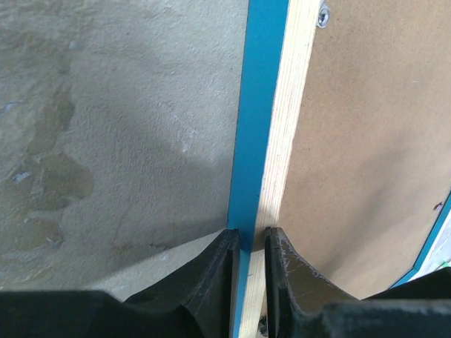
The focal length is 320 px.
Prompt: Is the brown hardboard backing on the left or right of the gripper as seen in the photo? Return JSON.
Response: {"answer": "right"}

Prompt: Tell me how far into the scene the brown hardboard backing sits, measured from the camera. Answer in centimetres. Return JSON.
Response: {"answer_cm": 19.1}

